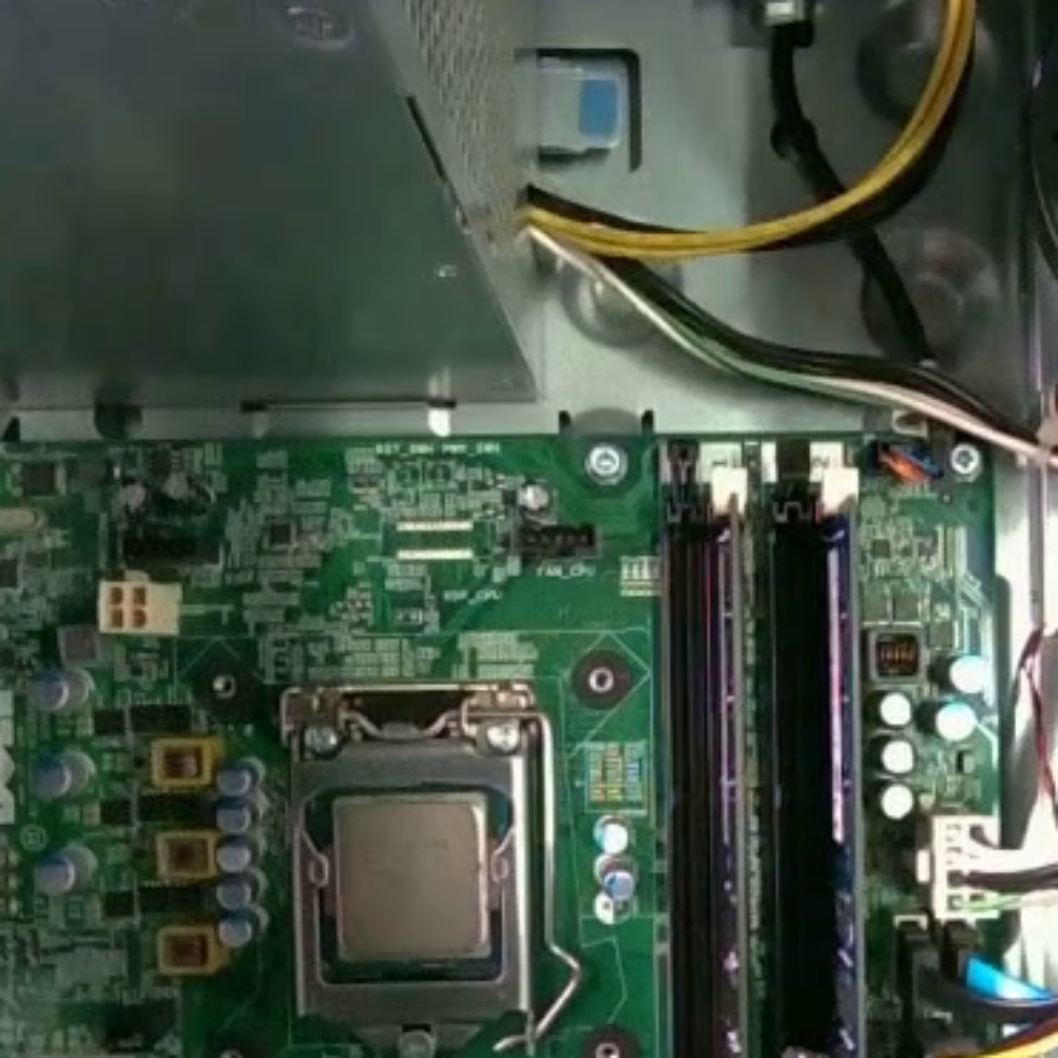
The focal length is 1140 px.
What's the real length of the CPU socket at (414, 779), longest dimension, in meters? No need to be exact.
0.07 meters
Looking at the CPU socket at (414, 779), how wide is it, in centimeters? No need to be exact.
5 centimeters
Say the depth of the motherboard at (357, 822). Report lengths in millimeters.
219 millimeters
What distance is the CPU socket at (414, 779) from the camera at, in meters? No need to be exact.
0.22 meters
